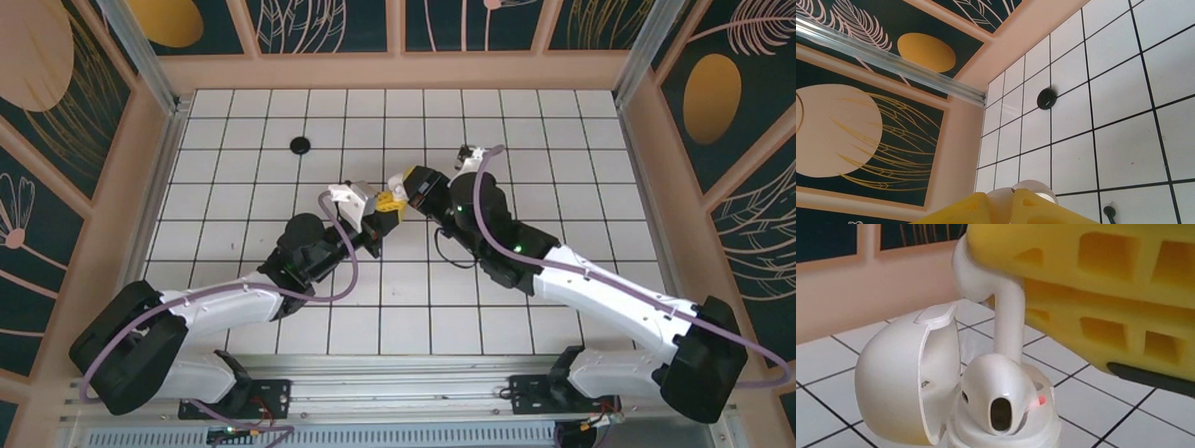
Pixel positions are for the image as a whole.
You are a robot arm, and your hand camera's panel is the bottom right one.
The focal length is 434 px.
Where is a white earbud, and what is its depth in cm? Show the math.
Location: (1005, 399)
Edges: (969, 365), (1023, 419)
Size in the image = √((1023 − 969)² + (419 − 365)²) = 76 px
Actual size ≈ 1.3 cm
Distance from the camera = focal length × actual size ÷ size in the image = 434 × 1.3 ÷ 76 = 7.4 cm
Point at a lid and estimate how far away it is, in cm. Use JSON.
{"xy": [907, 381], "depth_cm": 7.2}
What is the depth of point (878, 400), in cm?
7.3
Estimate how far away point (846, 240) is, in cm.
62.3
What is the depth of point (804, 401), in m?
0.491
